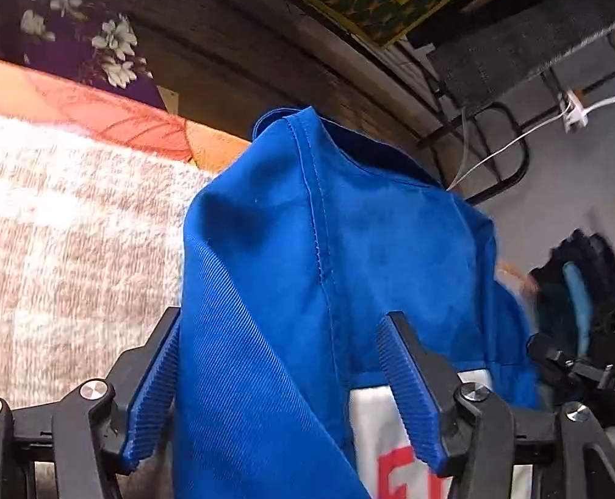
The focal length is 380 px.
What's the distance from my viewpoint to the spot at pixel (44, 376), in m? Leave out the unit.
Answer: 0.089
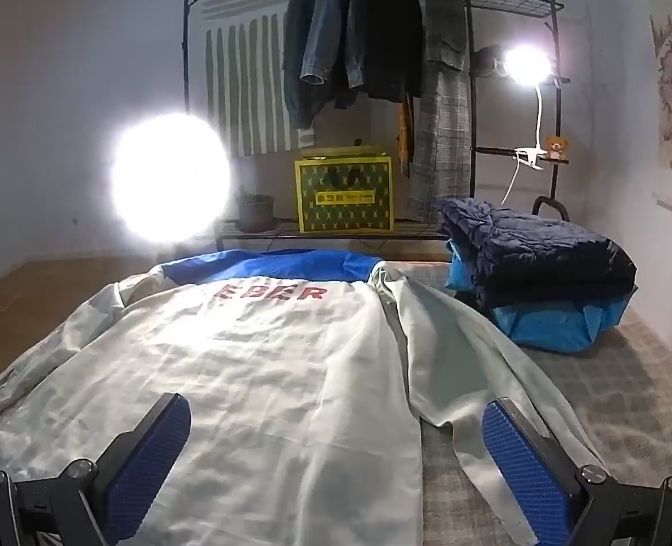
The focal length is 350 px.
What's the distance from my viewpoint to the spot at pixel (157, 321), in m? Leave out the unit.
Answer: 0.594
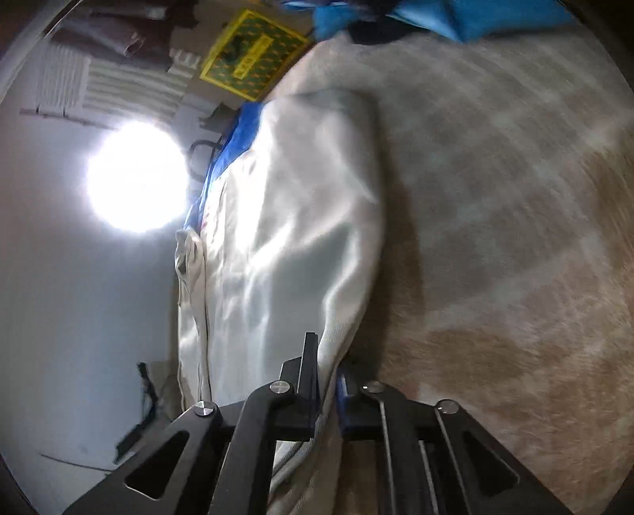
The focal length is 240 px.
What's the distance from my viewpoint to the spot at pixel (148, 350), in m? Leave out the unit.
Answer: 2.036
